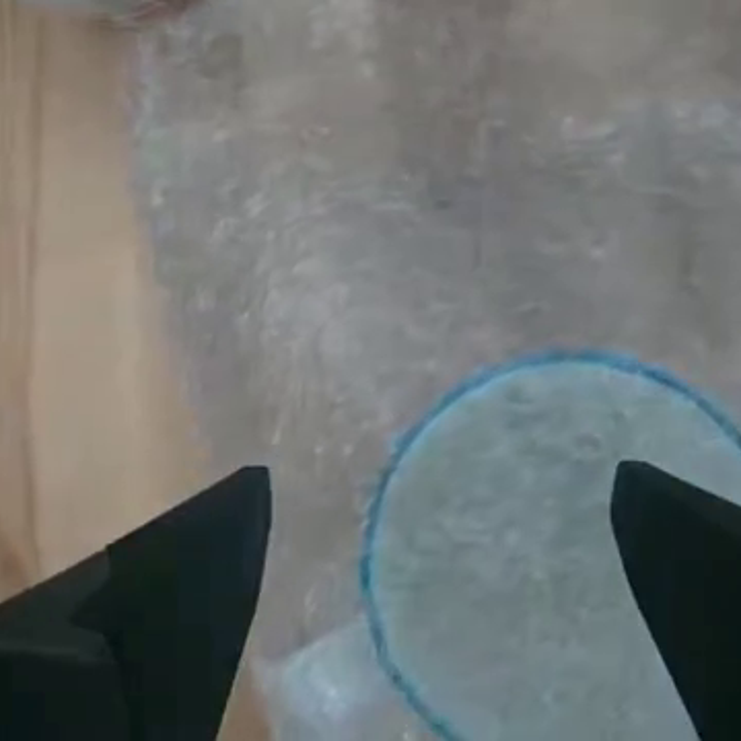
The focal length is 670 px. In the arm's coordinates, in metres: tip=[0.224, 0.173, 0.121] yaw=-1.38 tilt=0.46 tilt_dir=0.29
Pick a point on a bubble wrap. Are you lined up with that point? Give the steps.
Bubble wrap: pixel (700, 186)
Where the gripper would land: (424, 462)
Gap right in the picture ≈ 0.101 m
Gap up in the picture ≈ 0.100 m
Picture right, in the arm's axes = (cos(yaw), sin(yaw)) = (cos(-1.38), sin(-1.38)) = (0.190, -0.982)
Picture up, in the arm's axes = (-sin(yaw), cos(yaw)) = (0.982, 0.190)
Move = gap right × picture right + gap up × picture up = 0.101 × (0.190, -0.982) + 0.100 × (0.982, 0.190) = (0.117, -0.080) m
Goal = tip + move = (0.224, 0.173) + (0.117, -0.080) = (0.341, 0.093) m
Length of the move = √(0.117² + (-0.080)²) = 0.142 m
Lined up (within 0.02 m)? 0.142 ≥ 0.02, so no
